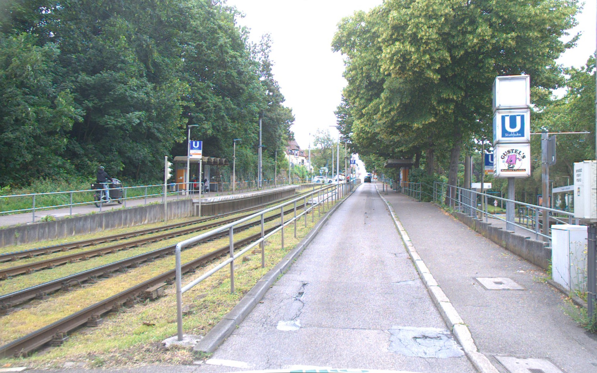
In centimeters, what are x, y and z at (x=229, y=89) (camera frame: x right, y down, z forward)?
(-617, -743, 4162)

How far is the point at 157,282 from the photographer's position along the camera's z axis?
9.14 metres

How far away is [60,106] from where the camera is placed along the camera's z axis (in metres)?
24.3

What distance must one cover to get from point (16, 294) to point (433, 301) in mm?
6706

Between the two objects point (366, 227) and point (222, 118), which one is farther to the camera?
point (222, 118)

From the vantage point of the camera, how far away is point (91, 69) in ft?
93.6

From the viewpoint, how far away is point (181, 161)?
3667 cm

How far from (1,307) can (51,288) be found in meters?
1.32

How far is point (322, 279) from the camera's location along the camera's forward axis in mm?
7987

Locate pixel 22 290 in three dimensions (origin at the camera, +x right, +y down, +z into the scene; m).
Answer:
(-4.90, 1.77, 8.76)

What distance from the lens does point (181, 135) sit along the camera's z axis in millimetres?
37658

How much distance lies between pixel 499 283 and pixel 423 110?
44.1 ft

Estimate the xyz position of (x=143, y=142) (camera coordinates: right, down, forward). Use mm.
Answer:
(-11015, -2682, 34590)

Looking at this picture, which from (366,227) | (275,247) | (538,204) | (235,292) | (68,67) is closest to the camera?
(235,292)

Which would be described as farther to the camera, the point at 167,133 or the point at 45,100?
the point at 167,133

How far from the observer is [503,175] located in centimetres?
1237

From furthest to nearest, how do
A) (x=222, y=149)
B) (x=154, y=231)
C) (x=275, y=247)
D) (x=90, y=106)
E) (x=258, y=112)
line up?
(x=258, y=112)
(x=222, y=149)
(x=90, y=106)
(x=154, y=231)
(x=275, y=247)

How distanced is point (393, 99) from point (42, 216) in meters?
14.2

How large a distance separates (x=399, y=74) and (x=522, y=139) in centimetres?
654

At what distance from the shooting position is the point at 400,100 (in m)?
19.2

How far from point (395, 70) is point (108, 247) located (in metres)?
11.1

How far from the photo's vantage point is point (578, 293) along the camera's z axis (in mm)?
6352
